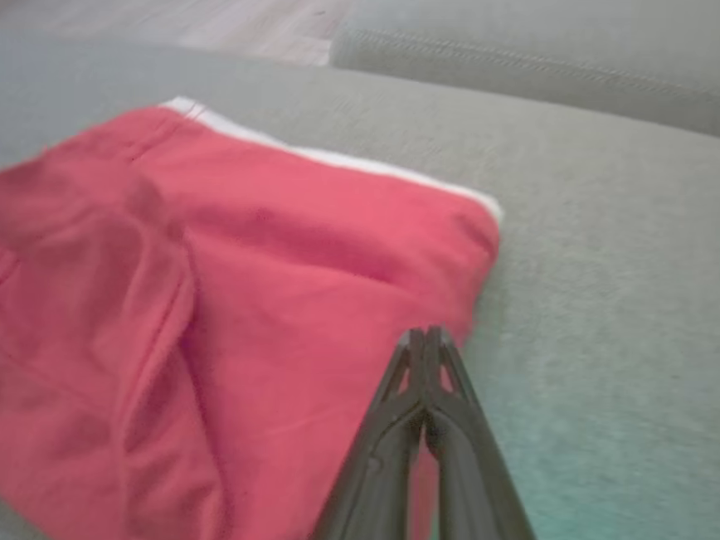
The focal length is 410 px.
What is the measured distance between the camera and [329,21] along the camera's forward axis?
1215 millimetres

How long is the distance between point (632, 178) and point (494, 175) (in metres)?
0.07

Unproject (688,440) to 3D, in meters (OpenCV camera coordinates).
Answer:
(0.110, 0.057, 0.117)

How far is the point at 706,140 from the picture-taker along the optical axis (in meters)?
0.23

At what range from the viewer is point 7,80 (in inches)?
12.86

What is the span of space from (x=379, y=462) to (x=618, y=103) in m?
0.41

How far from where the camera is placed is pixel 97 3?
1.42 metres

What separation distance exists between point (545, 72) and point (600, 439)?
1.164 feet

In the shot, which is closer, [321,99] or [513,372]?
[513,372]

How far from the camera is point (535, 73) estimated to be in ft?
1.22

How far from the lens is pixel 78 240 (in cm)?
13.3

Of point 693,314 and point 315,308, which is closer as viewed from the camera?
point 315,308

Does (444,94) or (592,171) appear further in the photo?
(444,94)

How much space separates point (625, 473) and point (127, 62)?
1.297 ft

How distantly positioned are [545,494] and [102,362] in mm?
141

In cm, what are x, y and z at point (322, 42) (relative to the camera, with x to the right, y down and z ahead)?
(-9.3, -59.0, 113.9)

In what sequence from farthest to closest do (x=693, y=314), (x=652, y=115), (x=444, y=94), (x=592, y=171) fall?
(x=652, y=115) > (x=444, y=94) > (x=592, y=171) > (x=693, y=314)

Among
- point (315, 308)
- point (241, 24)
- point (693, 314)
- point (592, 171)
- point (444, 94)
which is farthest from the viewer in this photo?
point (241, 24)

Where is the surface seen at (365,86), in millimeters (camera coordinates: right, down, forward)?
(5, -122, 286)

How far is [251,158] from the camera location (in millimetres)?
171

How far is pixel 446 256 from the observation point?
130 mm

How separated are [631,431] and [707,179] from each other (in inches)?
6.57

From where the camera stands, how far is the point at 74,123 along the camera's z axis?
0.891ft
